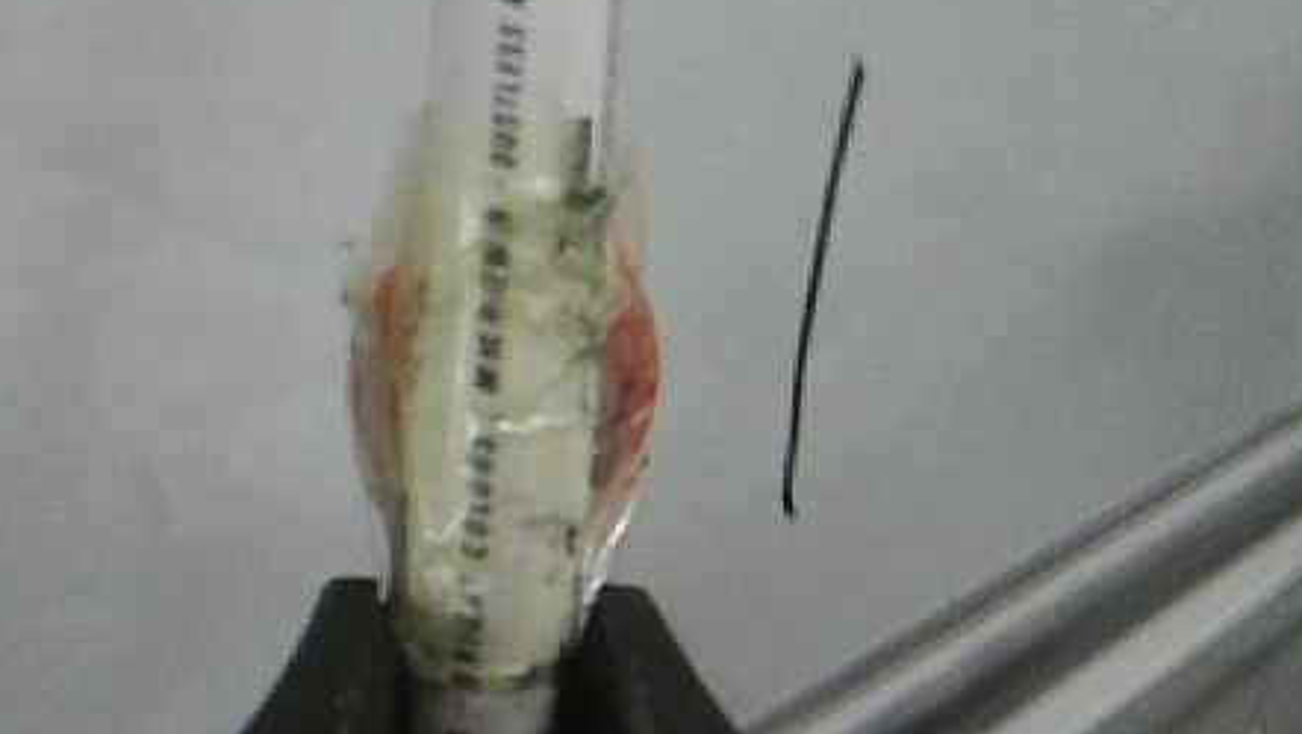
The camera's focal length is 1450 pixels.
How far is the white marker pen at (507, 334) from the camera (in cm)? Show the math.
Physical size ~ 2.5 cm
Opposite edges: (352, 337), (655, 332)
Size in pixels = sqrt((655 - 352)**2 + (337 - 332)**2) = 303 px
Distance = focal length * physical size / size in pixels = 1450 * 2.5 / 303 = 12.0 cm
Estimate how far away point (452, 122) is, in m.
0.111
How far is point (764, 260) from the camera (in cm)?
21.6
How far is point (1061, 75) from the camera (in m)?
0.252
